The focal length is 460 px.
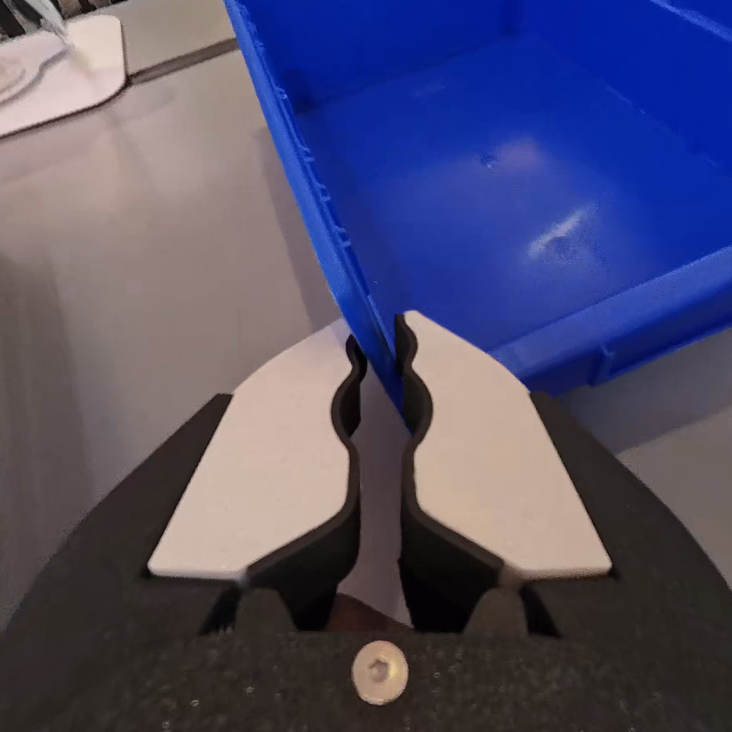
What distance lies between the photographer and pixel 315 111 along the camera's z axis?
313mm

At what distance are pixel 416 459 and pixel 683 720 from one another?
4.5cm

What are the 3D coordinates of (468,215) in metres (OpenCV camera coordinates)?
(0.056, -0.081, 0.239)

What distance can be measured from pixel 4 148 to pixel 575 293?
0.423 m

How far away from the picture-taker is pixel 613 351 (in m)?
0.134

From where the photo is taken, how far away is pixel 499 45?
31.3 cm

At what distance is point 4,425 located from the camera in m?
0.230

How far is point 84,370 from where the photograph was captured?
23.9 centimetres

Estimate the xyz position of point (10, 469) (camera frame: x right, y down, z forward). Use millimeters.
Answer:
(-159, 45, 217)

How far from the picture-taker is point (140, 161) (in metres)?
0.322

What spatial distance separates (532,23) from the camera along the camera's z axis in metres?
0.305

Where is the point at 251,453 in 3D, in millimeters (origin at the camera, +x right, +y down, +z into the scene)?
(-20, 15, 82)

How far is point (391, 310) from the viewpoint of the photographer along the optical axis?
8.59 inches

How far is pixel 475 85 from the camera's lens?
0.296 m
